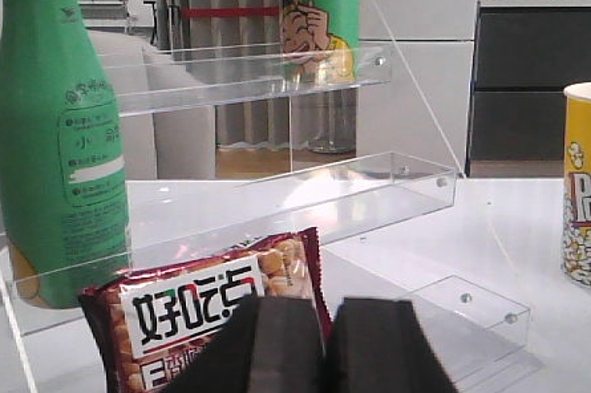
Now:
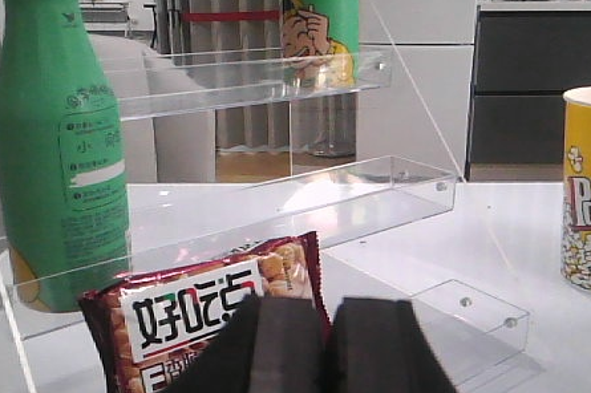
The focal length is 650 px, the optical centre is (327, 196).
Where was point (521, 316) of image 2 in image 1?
[521, 312]
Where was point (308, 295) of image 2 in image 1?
[308, 292]
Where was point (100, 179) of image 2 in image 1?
[99, 175]
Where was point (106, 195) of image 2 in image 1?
[106, 191]
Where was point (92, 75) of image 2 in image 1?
[91, 70]
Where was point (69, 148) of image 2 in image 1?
[68, 143]
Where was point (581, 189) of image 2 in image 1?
[581, 185]
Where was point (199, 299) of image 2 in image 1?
[199, 295]
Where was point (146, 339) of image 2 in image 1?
[146, 335]
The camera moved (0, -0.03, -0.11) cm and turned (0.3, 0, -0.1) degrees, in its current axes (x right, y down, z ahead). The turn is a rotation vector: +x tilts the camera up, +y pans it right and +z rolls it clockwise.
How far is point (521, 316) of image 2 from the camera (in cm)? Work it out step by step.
In image 1: (521, 312)
Lens distortion: small
Without the rotation = (521, 312) rotated by (-0.3, 0, 0.1) degrees = (521, 316)
Disparity in x = 521 - 521 = 0 px, too small to triangulate
Depth by eye ≈ 56.2 cm
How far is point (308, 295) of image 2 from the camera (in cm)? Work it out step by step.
In image 1: (308, 292)
Lens distortion: small
Without the rotation = (308, 292) rotated by (-0.3, 0, 0.1) degrees = (308, 295)
Disparity in x = 308 - 308 = 0 px, too small to triangulate
Depth by eye ≈ 39.8 cm
